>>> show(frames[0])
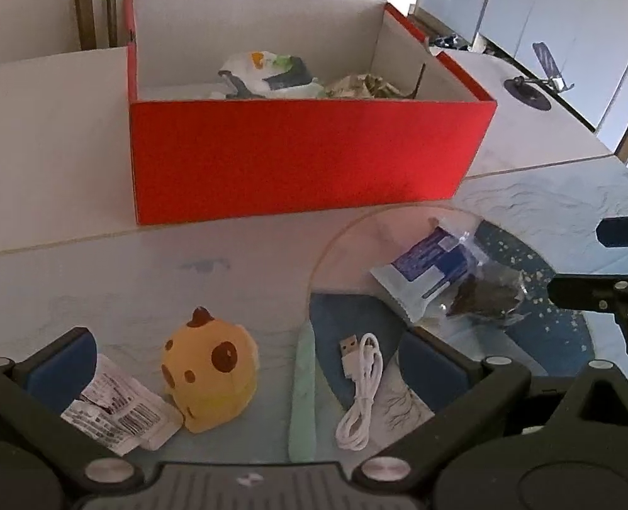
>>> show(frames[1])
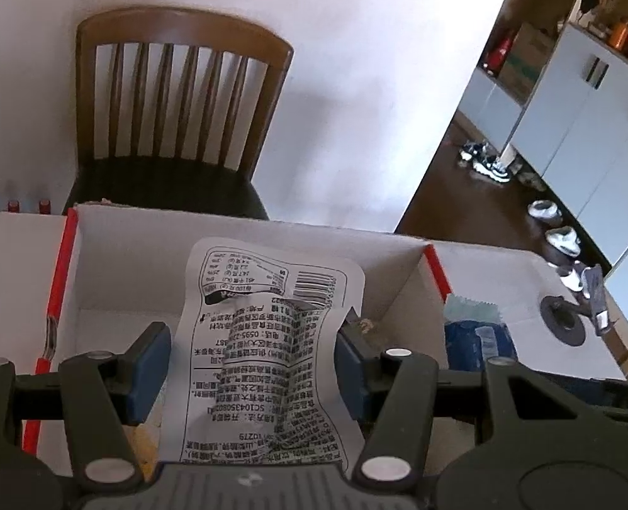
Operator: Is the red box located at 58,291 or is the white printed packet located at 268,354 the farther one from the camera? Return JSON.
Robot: {"value": "red box"}
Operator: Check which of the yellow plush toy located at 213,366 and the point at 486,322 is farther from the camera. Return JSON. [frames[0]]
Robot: {"value": "point at 486,322"}
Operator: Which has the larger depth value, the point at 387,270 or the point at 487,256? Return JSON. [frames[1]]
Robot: {"value": "point at 487,256"}
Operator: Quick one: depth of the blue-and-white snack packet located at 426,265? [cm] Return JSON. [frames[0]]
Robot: {"value_cm": 34.3}
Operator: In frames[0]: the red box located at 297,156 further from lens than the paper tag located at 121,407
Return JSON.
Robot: {"value": true}
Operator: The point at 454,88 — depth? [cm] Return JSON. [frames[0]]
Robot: {"value_cm": 38.5}
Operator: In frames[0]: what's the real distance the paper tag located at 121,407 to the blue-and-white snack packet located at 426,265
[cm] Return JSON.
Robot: {"value_cm": 22.9}
